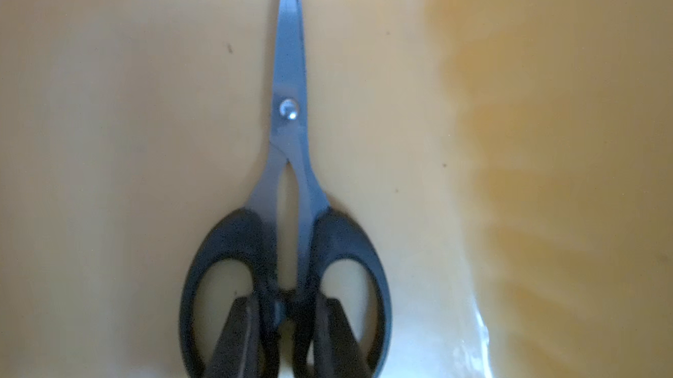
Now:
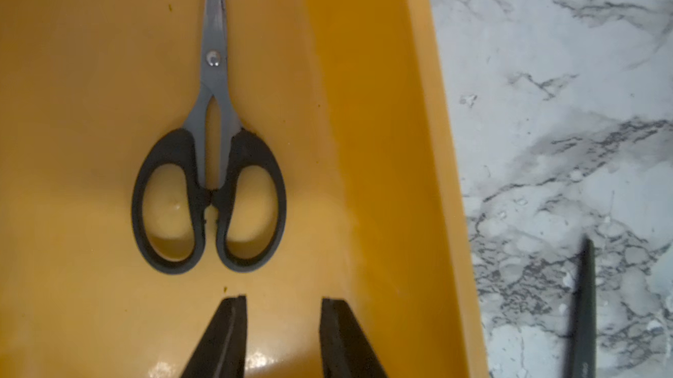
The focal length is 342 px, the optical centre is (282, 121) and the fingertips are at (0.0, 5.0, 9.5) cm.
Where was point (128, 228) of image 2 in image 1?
[172, 355]
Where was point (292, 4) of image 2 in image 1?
[397, 20]
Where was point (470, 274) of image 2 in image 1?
out of view
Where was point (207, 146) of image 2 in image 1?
[279, 230]
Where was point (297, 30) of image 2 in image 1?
[404, 56]
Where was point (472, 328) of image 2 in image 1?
out of view
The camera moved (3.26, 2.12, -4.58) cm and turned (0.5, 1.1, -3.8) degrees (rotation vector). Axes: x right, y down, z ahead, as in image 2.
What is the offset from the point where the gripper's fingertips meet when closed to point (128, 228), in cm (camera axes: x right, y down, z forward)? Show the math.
Same point in image 1: (172, 355)
Lens distortion: small
Corrected for the turn = (172, 355) rotated by (-0.5, -1.1, 3.8) degrees = (148, 353)
Disparity in y = 353 - 228 = 125 px
Pixels from centre = 353 - 121 = 232 px
Depth = (focal length · move down - pixels from centre · move ahead) / disparity = (342 · 2.12 - 232 · (-4.58)) / 125 = (725.04 - (-1062.56)) / 125 = 1787.6 / 125 = 14.3 cm
Right of the camera ≈ -6.4 cm
Down from the camera ≈ 4.2 cm
Offset = (right, down, depth) - fingertips = (-6.4, 4.2, 14.3) - (0.0, 5.0, 9.5) = (-6.4, -0.8, 4.8) cm
If I closed now, would that point be between the fingertips? no
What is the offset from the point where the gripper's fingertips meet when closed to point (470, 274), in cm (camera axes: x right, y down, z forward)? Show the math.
Same point in image 1: out of view, so can't triangulate
Depth ≈ 8.3 cm
Right of the camera ≈ 4.6 cm
Down from the camera ≈ 3.5 cm
Offset = (right, down, depth) - fingertips = (4.6, 3.5, 8.3) - (0.0, 5.0, 9.5) = (4.6, -1.5, -1.2) cm
If I closed now, would that point be between the fingertips? no
